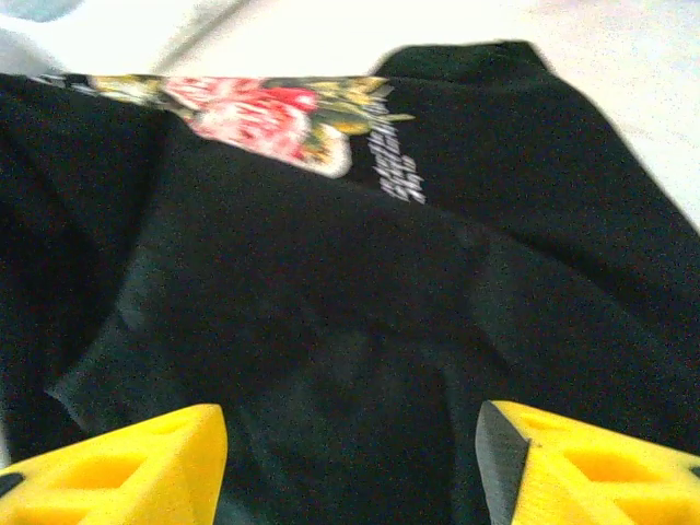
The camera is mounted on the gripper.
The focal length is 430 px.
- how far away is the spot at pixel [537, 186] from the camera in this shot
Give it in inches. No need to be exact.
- 11 inches
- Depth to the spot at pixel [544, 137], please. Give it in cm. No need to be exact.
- 30 centimetres
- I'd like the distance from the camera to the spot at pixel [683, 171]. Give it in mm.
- 290 millimetres
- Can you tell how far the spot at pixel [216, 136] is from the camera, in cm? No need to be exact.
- 31 centimetres
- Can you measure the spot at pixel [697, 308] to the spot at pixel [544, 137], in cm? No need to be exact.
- 15 centimetres
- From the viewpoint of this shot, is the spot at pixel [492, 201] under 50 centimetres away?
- yes
